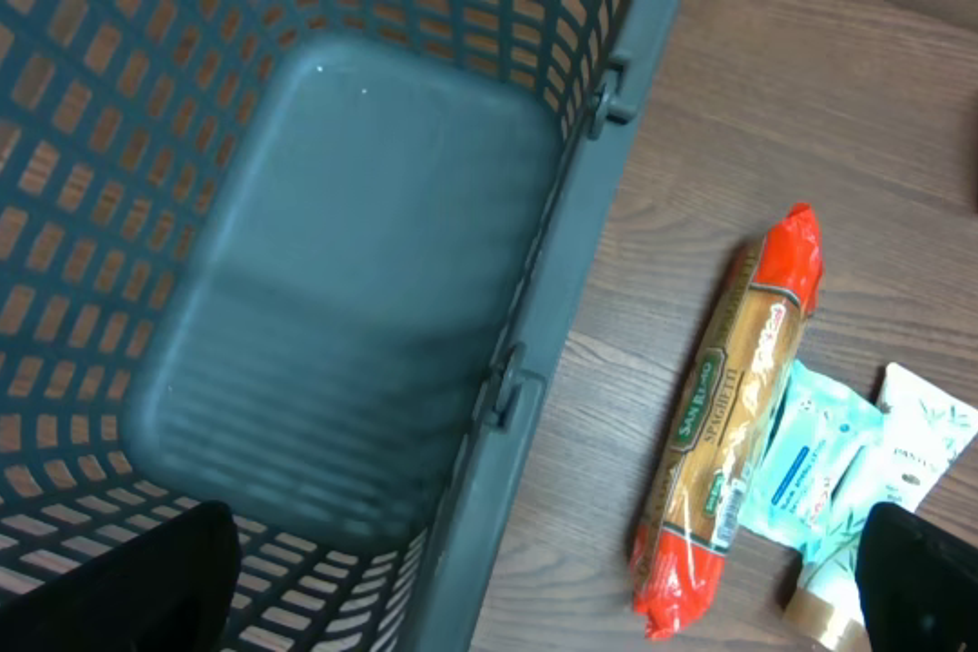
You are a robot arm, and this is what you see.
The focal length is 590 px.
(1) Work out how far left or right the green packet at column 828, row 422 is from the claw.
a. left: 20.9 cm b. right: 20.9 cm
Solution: b
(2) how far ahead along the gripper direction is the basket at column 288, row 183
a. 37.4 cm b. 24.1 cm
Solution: a
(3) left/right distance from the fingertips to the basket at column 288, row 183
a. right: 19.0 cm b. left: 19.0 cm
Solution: b
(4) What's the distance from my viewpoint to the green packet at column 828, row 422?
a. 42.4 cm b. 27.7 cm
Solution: a
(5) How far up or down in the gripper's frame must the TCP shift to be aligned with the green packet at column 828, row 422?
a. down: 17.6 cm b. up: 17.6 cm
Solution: a
